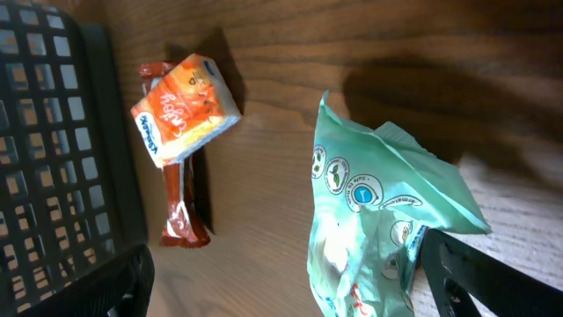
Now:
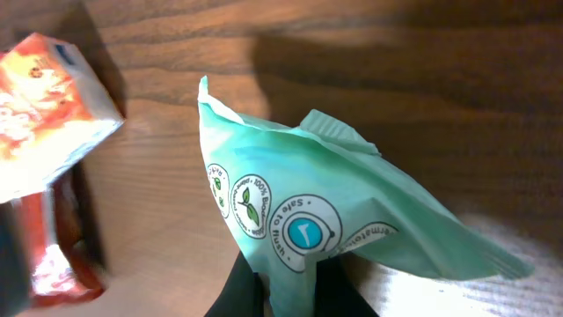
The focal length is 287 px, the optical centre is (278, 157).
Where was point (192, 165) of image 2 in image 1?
[291, 155]
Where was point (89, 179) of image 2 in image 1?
[207, 157]
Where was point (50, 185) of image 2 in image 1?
[184, 159]
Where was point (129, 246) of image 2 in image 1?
[231, 211]
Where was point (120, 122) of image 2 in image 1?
[239, 118]
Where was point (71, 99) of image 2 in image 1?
[212, 100]
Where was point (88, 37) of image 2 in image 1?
[222, 53]
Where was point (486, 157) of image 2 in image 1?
[526, 172]
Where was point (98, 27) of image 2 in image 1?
[231, 47]
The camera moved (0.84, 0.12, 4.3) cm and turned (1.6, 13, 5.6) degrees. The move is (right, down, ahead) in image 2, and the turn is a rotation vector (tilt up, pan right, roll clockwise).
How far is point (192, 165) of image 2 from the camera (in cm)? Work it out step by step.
Match in image 1: (291, 155)
Lens distortion: small
Corrected for the turn = (291, 155) rotated by (-1.6, -13, -5.6) degrees = (226, 165)
Parallax in x = 226 - 192 = 34 px
Pixels from centre = 226 - 278 = -52 px
Depth = (focal length * move right - pixels from centre * move ahead) / parallax = (287 * 0.84 - (-52) * 4.3) / 34 = (241.08 - (-223.6)) / 34 = 464.68 / 34 = 13.7 cm
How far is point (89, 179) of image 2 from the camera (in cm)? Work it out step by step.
Match in image 1: (207, 157)
Lens distortion: small
Corrected for the turn = (207, 157) rotated by (-1.6, -13, -5.6) degrees = (133, 176)
Parallax in x = 133 - 89 = 44 px
Pixels from centre = 133 - 278 = -145 px
Depth = (focal length * move right - pixels from centre * move ahead) / parallax = (287 * 0.84 - (-145) * 4.3) / 44 = (241.08 - (-623.5)) / 44 = 864.58 / 44 = 19.6 cm
